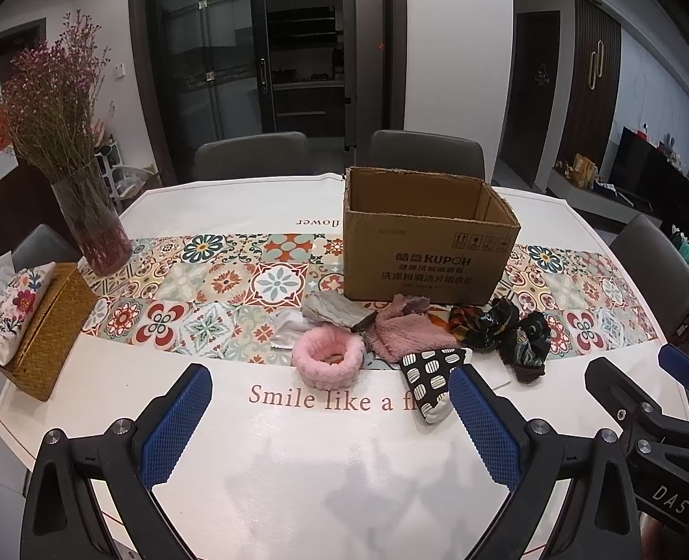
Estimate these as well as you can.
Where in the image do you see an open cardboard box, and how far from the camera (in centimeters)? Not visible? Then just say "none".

(427, 243), 34.1 centimetres

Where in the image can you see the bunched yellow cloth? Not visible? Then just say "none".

none

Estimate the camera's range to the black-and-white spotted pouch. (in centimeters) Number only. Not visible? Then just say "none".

29.2

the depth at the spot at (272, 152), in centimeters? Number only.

77.3

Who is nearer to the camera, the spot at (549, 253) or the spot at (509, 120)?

spot at (549, 253)

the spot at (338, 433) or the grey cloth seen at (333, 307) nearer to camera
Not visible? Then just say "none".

spot at (338, 433)

